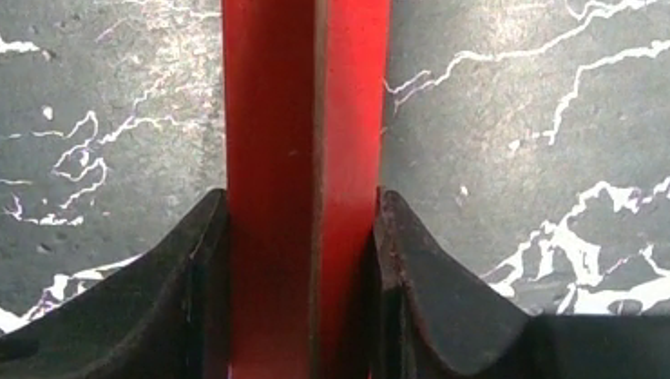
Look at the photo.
Question: Which of the surface at column 410, row 13 and the surface at column 196, row 251 is at the greater distance from the camera?
Answer: The surface at column 410, row 13

Question: Please verify whether the lens is less than 400 millimetres from the surface at column 66, row 158.
Answer: Yep

Question: How far into the scene is the surface at column 582, row 149, counting from the camera?
Answer: About 203 millimetres

Question: Nearer to camera: the surface at column 386, row 271, or the surface at column 107, row 9?
Answer: The surface at column 386, row 271

Question: Depth reading at the surface at column 86, row 236?
Answer: About 219 millimetres

Question: Please determine how far apart the surface at column 86, row 236 and the surface at column 386, row 271 are.
Answer: About 137 millimetres

Question: Measure the surface at column 582, row 149 to the surface at column 196, row 251, straight line.
Answer: About 127 millimetres

